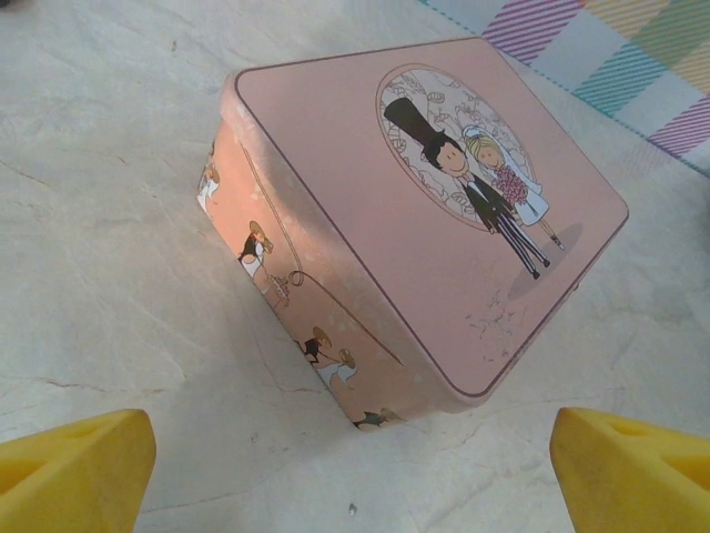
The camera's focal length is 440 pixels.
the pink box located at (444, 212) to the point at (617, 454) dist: 154 mm
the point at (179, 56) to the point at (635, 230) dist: 504 mm
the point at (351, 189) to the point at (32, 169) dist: 162 mm
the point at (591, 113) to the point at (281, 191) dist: 585 mm
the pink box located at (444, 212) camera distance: 215 mm
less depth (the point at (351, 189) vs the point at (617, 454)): the point at (617, 454)
